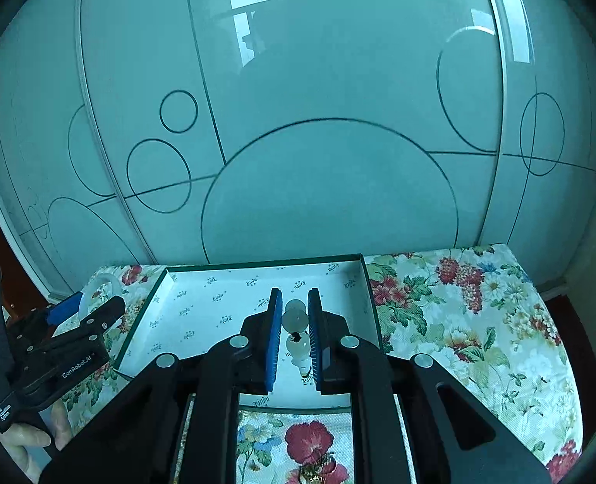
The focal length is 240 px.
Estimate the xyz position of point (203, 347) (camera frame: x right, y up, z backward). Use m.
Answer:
(-0.124, -0.140, -0.277)

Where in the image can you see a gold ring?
(314,477)

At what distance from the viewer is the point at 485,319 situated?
0.235m

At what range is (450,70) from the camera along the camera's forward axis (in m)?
0.220

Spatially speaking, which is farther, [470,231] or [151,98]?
[470,231]

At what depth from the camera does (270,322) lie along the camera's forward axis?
9.3 centimetres

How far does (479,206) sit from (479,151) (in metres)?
0.109

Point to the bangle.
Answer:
(102,287)

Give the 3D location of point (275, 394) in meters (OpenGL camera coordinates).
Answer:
(-0.023, -0.166, -0.220)

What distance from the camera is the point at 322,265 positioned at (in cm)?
34.4

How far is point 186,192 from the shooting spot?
0.379 m

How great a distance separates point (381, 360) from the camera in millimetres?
68

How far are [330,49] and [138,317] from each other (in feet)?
1.525

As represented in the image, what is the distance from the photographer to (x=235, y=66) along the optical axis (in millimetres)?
252

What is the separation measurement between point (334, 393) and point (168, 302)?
1.208ft

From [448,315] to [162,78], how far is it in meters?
0.531

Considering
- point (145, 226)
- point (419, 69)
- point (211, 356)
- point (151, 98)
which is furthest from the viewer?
point (145, 226)

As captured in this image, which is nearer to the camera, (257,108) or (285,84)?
(285,84)

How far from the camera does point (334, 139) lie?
310 mm

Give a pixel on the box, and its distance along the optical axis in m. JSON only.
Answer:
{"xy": [263, 267], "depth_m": 0.353}
